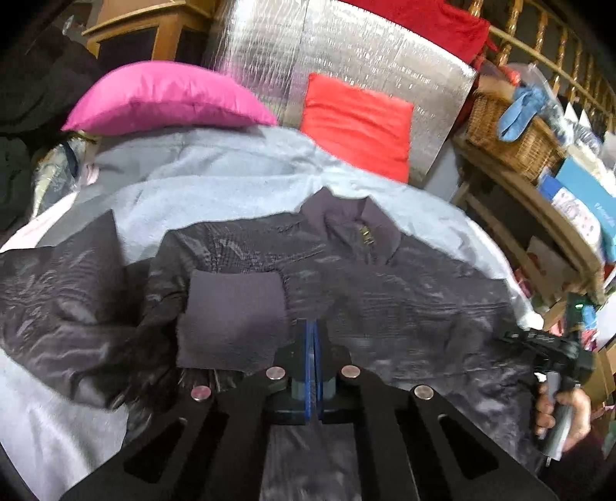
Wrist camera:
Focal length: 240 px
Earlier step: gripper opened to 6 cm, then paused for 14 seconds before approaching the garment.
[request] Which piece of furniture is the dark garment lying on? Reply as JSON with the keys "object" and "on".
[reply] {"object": "dark garment", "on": "bed"}
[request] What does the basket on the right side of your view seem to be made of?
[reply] Woven wicker
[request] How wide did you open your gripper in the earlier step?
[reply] 6 cm
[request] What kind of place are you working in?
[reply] You are in a cluttered bedroom, working over a bed.
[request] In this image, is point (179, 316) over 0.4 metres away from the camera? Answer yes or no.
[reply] No
